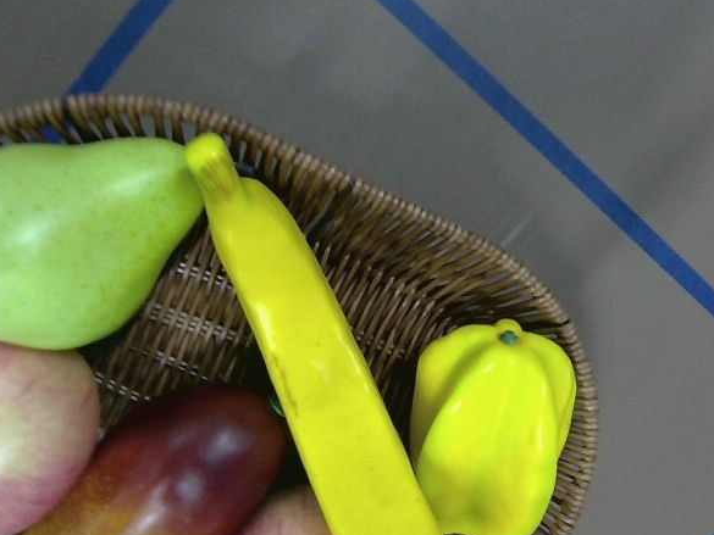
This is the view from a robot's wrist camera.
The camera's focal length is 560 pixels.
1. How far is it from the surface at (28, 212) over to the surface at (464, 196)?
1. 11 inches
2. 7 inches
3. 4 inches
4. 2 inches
2. 7 inches
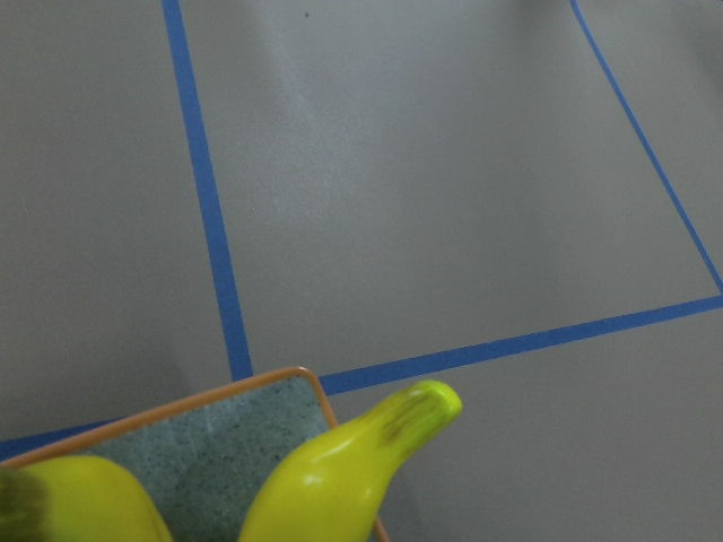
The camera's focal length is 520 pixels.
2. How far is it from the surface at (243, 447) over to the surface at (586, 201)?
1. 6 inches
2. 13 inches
2. 13 inches
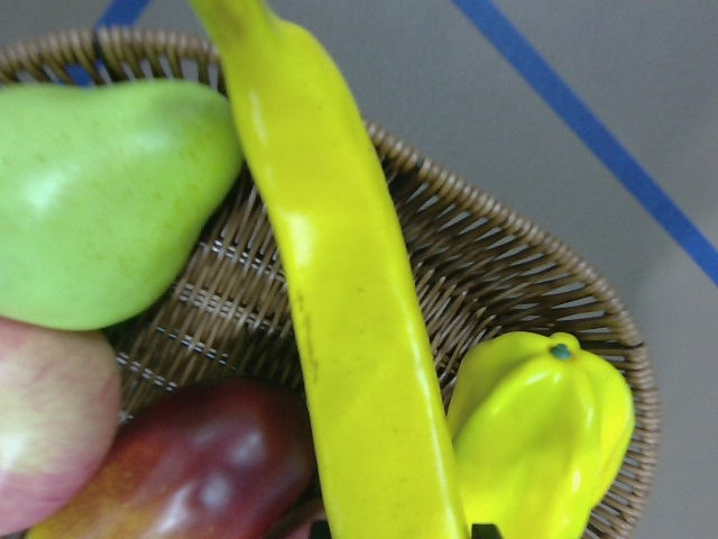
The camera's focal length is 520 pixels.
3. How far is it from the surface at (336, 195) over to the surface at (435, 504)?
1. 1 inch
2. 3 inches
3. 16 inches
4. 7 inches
2. 3 inches
